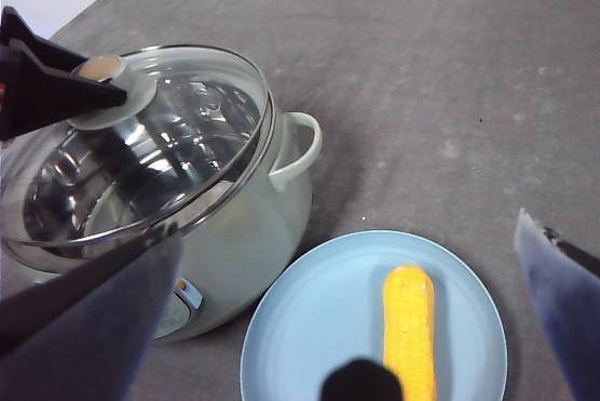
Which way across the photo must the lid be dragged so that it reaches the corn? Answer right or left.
right

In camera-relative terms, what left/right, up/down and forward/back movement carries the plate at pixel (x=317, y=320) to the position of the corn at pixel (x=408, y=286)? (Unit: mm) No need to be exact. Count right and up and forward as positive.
[72, 38, -32]

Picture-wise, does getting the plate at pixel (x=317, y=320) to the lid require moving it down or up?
up

